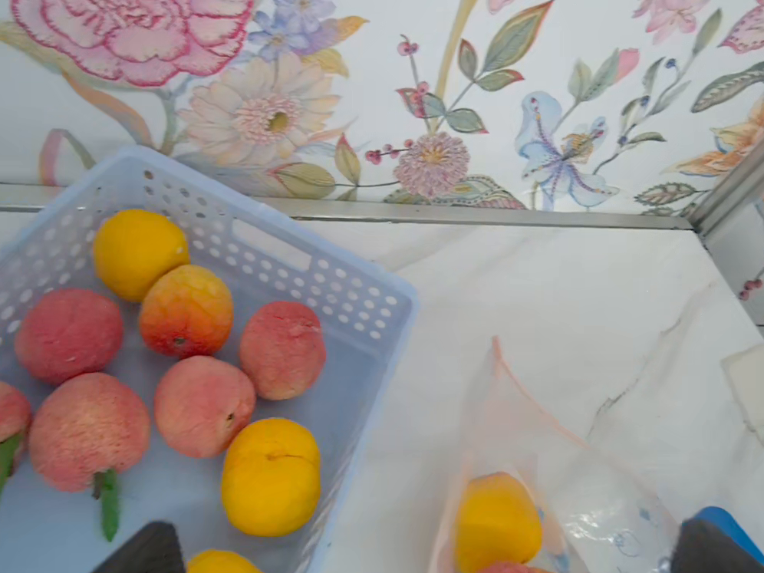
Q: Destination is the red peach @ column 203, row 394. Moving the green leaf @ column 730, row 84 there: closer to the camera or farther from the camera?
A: closer
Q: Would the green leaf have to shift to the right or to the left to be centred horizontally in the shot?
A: left
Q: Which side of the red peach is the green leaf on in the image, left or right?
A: right
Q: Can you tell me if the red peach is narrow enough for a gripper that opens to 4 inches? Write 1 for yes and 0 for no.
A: 1
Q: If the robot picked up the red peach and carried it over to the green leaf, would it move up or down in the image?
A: up
